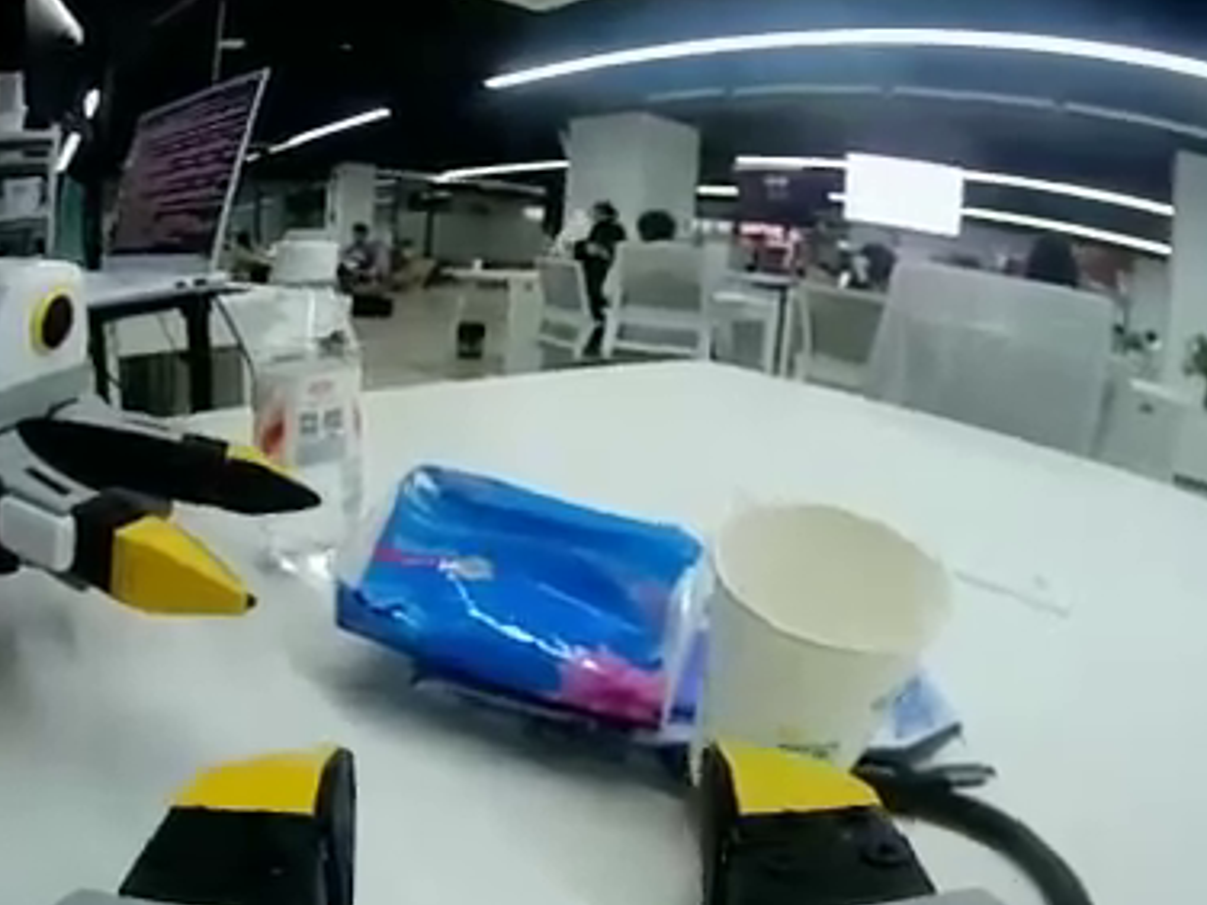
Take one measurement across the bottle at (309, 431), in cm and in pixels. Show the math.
Physical size ≈ 5.5 cm
Edge pixels: (255, 431), (361, 431)
Size in the image = 361 - 255 = 106 px
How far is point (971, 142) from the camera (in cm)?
368.5
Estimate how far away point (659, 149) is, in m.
4.58
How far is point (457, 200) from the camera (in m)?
4.91
